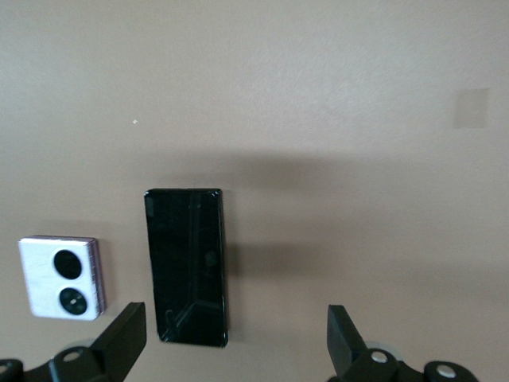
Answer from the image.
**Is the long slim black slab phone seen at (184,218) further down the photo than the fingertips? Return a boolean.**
False.

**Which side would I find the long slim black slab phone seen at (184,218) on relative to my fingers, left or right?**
Left, as far as I can tell.

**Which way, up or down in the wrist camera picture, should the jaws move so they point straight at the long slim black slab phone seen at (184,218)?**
It's up.

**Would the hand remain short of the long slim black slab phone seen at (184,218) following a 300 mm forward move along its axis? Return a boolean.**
False

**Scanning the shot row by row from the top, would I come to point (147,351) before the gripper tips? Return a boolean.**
False.

